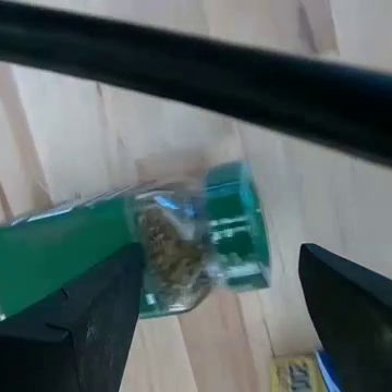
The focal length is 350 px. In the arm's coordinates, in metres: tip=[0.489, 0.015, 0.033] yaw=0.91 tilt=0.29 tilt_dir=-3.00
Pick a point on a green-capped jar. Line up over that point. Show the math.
Green-capped jar: at (160, 256)
Going straight down, the gripper lands at: (226, 252)
Error right in the image ≈ -0.021 m
Error up in the image ≈ -0.002 m
Image right, in the arm's axes = (cos(yaw), sin(yaw)) = (cos(0.91), sin(0.91)) = (0.614, 0.790)
Image up, in the arm's axes = (-sin(yaw), cos(yaw)) = (-0.790, 0.614)
Move = error right × image right + error up × image up = -0.021 × (0.614, 0.790) + (-0.002) × (-0.790, 0.614) = (-0.011, -0.018) m
Target = tip + move = (0.489, 0.015) + (-0.011, -0.018) = (0.478, -0.003) m
Length of the move = √((-0.011)² + (-0.018)²) = 0.021 m
Lined up before moving (within 0.02 m)? 0.021 ≥ 0.02, so no
